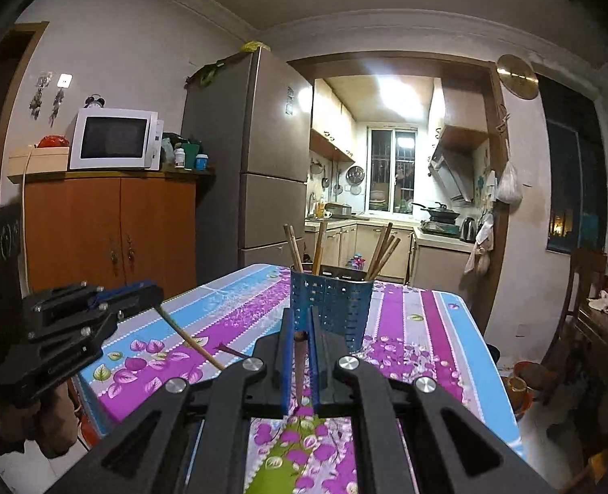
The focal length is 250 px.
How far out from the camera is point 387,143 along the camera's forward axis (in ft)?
11.324

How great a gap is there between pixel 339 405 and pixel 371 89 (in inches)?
117.54

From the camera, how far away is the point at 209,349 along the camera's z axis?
15.43 inches

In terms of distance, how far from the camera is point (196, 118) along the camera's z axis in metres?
1.210

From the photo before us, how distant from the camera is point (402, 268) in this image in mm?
3103

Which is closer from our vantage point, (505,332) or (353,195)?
(505,332)

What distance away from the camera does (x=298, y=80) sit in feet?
4.098

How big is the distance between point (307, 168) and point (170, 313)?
4.057ft

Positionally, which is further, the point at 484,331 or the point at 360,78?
the point at 360,78

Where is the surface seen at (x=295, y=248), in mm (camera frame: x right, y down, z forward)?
(-13, 3, 405)

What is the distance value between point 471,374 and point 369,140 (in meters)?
3.769

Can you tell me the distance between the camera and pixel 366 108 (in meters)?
2.893

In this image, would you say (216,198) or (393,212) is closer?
(216,198)

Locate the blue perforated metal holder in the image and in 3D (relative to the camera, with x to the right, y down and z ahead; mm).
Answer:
[332, 308], at (48, 103, 403)

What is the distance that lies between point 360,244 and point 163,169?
108.26 inches

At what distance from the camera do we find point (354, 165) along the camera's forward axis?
3.573 meters

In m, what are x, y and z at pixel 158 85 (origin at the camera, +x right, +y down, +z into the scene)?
(-0.850, -0.963, 1.037)

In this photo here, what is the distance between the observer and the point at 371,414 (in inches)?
2.08
